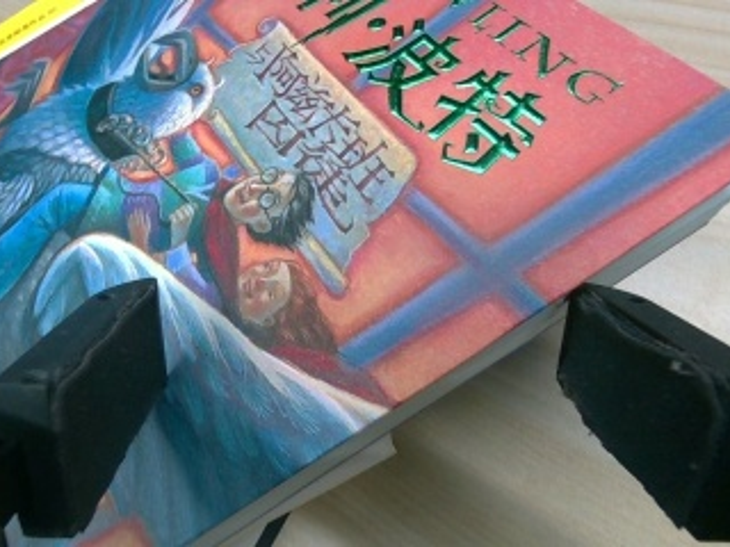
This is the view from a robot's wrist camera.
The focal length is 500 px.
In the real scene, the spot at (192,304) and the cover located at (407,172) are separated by 5 cm, point to point.
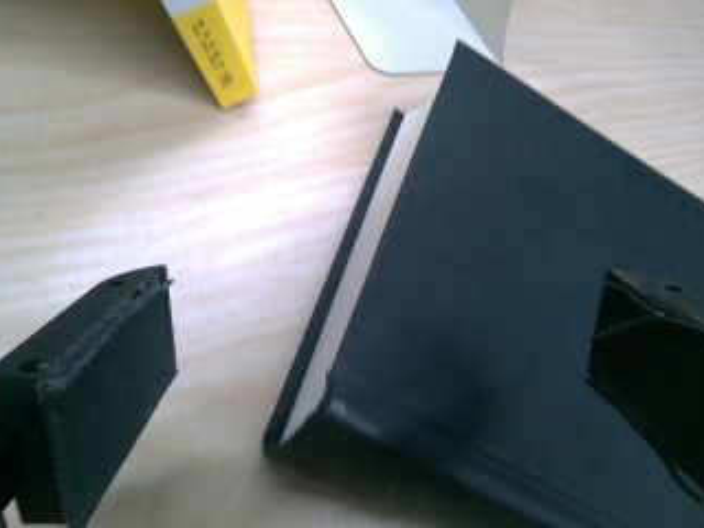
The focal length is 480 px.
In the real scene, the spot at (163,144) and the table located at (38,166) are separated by 4 cm, point to point.
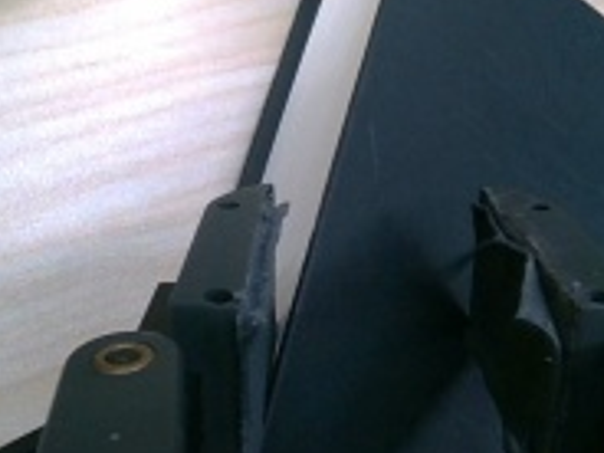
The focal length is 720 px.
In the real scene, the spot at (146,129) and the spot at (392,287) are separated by 7 cm, point to point.
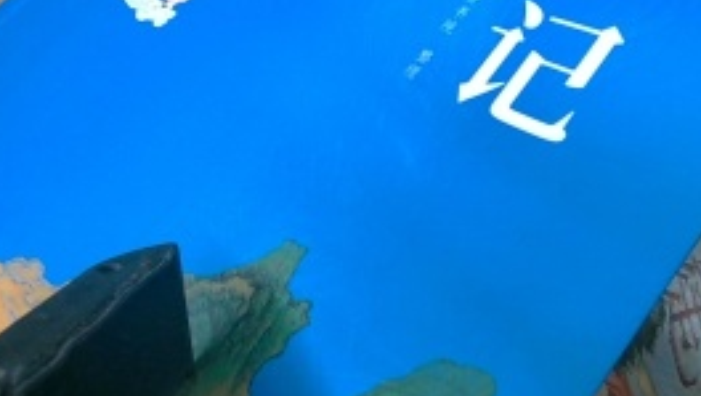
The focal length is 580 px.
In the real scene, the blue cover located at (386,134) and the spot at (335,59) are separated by 3 cm, point to point.
